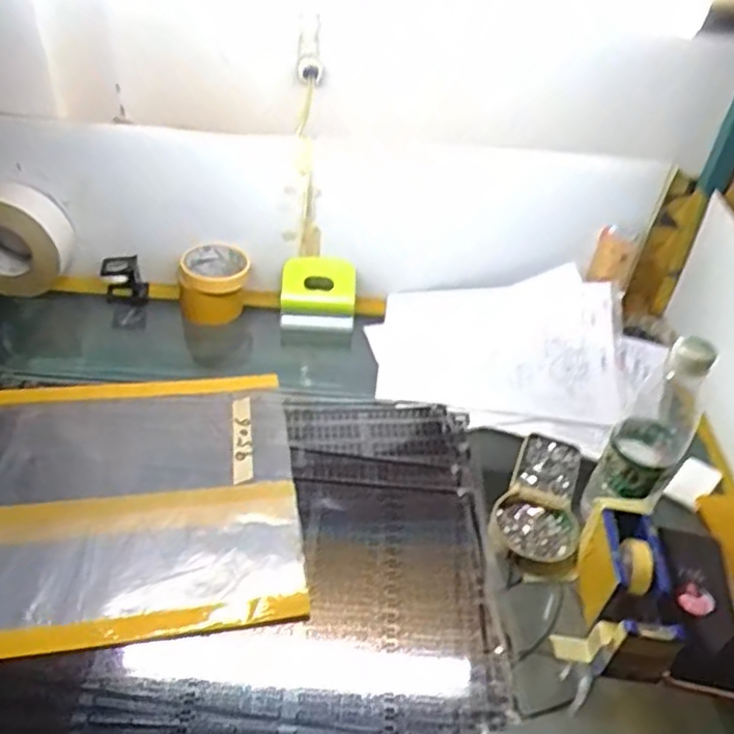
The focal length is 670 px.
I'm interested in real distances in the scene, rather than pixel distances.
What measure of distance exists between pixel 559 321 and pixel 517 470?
254mm

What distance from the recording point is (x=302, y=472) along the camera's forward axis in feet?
2.371

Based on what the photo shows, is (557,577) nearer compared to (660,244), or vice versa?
(557,577)

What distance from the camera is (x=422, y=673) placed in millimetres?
999

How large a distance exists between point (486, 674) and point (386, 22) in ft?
2.687

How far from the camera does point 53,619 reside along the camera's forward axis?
57.2 cm

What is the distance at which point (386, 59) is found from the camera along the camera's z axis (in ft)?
3.094

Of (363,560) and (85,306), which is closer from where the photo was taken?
(363,560)

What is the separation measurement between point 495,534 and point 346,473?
171 millimetres

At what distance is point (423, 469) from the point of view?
735 mm

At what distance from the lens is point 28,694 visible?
53.2 cm

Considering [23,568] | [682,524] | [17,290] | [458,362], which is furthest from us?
[17,290]

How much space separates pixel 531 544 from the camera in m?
0.655

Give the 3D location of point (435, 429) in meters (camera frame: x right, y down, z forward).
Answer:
(0.080, 0.073, 0.775)

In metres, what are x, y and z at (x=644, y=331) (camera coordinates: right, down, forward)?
(0.406, -0.052, 0.979)

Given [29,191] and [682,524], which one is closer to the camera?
[682,524]

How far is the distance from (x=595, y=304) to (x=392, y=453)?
1.171 feet

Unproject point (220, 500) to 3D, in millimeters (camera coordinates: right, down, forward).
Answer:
(-151, 137, 687)

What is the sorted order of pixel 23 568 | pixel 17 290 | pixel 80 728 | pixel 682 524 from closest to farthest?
pixel 80 728
pixel 23 568
pixel 682 524
pixel 17 290

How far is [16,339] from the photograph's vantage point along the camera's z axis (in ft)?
3.579

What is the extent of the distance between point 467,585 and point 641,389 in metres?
0.396

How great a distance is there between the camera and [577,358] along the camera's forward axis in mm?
878

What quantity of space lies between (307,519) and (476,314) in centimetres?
40.4
